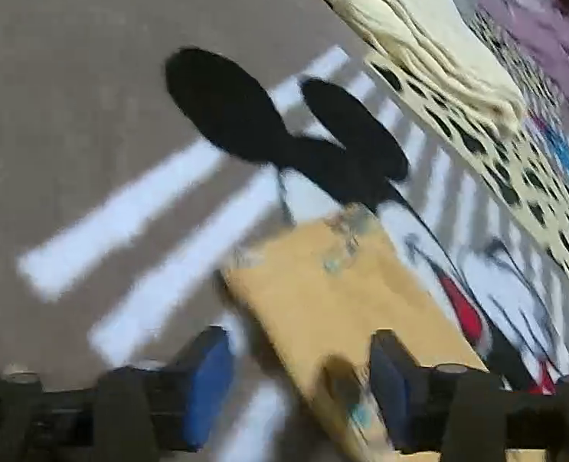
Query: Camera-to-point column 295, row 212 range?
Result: around 211 millimeters
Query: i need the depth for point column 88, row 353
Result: around 127 millimeters
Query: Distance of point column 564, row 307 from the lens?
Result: around 349 millimeters
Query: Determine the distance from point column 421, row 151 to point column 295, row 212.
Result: around 158 millimeters
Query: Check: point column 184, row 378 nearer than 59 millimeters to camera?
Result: no
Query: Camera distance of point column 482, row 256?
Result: around 306 millimeters
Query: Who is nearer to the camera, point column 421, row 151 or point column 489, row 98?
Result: point column 421, row 151
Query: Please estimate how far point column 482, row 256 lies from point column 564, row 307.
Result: around 96 millimeters
